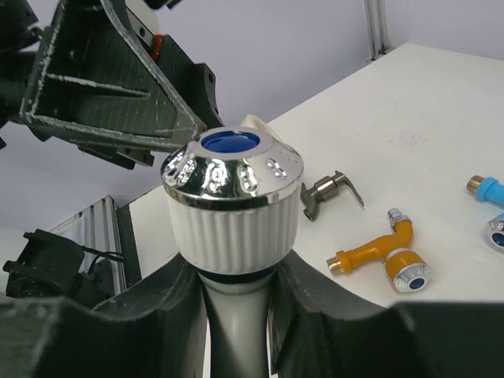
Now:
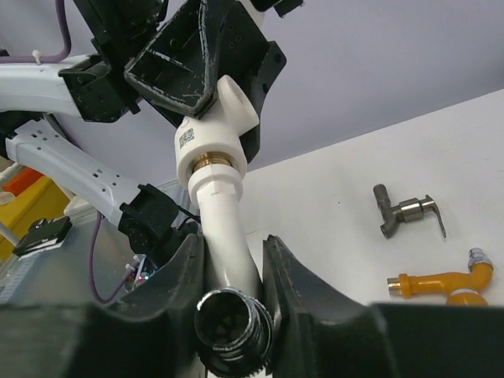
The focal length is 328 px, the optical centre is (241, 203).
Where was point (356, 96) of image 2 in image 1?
[243, 92]
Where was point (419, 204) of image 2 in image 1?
[333, 181]
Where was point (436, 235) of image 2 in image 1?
[355, 206]
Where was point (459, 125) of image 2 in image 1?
[341, 102]
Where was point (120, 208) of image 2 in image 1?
[5, 268]
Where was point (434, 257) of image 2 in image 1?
[360, 227]
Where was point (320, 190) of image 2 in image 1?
hidden
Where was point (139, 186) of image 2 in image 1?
[25, 235]
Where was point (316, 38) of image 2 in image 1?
[191, 38]
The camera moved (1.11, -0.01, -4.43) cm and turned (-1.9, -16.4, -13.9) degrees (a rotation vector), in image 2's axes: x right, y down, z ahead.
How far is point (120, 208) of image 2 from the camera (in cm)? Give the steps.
Match in image 1: (5, 268)
Lens distortion: small
With the camera's turn undone = (5, 268) rotated by (1.9, 16.4, 13.9) degrees = (120, 209)
Disparity in y = 209 − 208 = 1 px, too small to triangulate
Estimated depth ≈ 47.2 cm
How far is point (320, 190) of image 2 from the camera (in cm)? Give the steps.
Match in image 1: hidden, so can't triangulate
Estimated depth ≈ 59.4 cm
